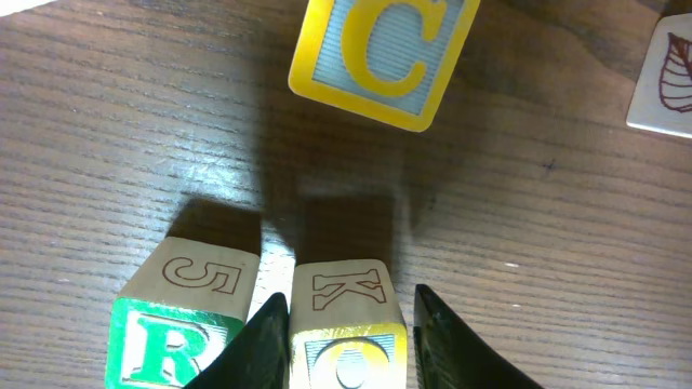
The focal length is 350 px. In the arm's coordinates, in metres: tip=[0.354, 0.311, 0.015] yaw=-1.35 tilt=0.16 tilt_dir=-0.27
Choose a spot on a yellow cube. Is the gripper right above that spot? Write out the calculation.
Yellow cube: pixel (378, 49)
Where the gripper would land: (341, 321)
Error right in the image ≈ 0.006 m
Error up in the image ≈ 0.067 m
Image right, in the arm's axes = (cos(yaw), sin(yaw)) = (cos(-1.35), sin(-1.35)) = (0.219, -0.976)
Image up, in the arm's axes = (-sin(yaw), cos(yaw)) = (0.976, 0.219)
Move = error right · image right + error up · image up = 0.006 · (0.219, -0.976) + 0.067 · (0.976, 0.219) = (0.067, 0.009) m
Goal = tip + move = (0.354, 0.311) + (0.067, 0.009) = (0.421, 0.320) m
Length of the move = √(0.067² + 0.009²) = 0.068 m
Lined up (within 0.02 m)? 0.068 ≥ 0.02, so no
